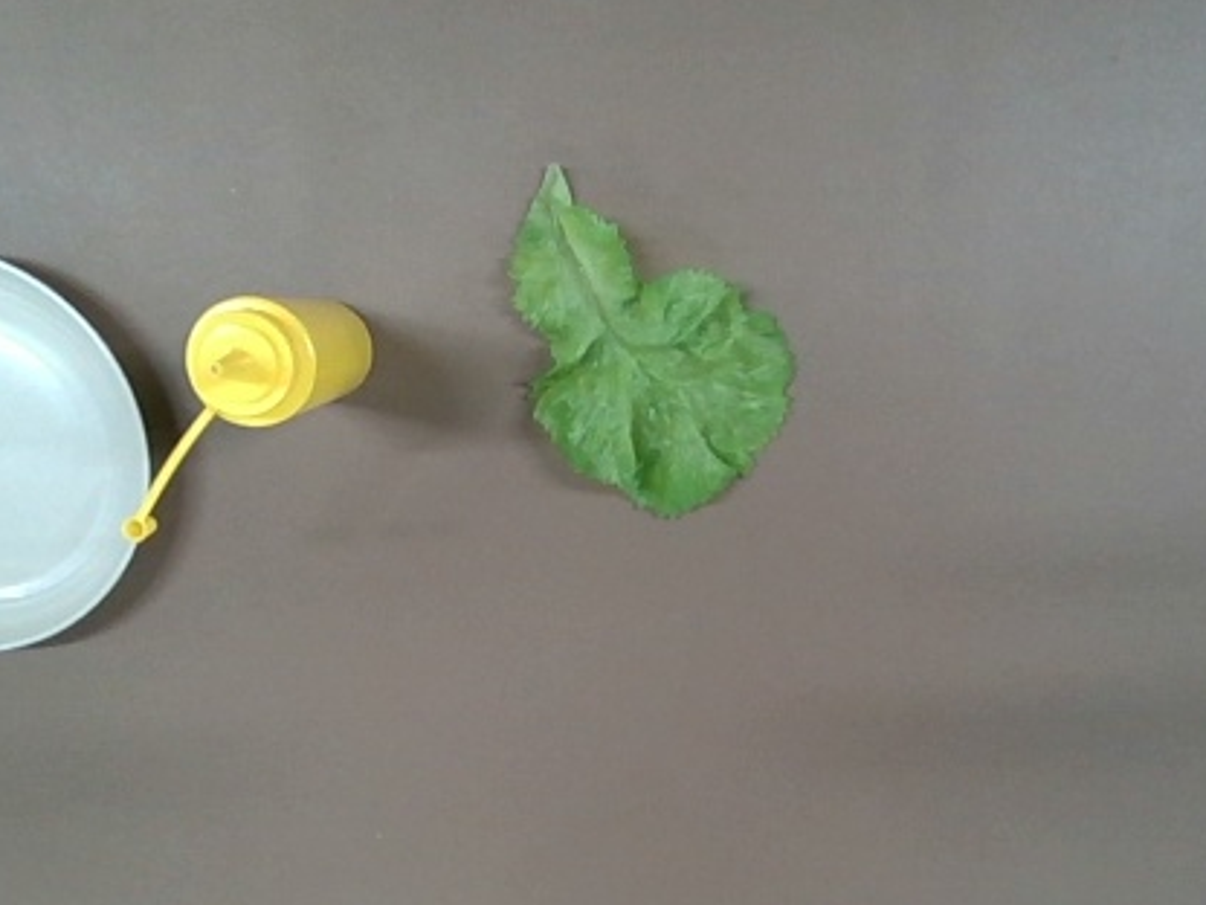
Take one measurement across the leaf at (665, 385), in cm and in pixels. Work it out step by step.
Real span ~ 14.4 cm
Edge pixels: (514, 283), (761, 450)
Apparent span = sqrt((761 - 514)**2 + (450 - 283)**2) = 298 px
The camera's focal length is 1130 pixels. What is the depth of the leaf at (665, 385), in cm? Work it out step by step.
Distance from the camera = focal length * real span / apparent span = 1130 * 14.4 / 298 = 54.6 cm
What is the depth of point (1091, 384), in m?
0.549
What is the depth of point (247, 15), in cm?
51.4
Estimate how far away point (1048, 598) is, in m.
0.575
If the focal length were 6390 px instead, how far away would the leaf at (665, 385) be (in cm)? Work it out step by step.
Distance from the camera = focal length * real span / apparent span = 6390 * 14.4 / 298 = 308.8 cm
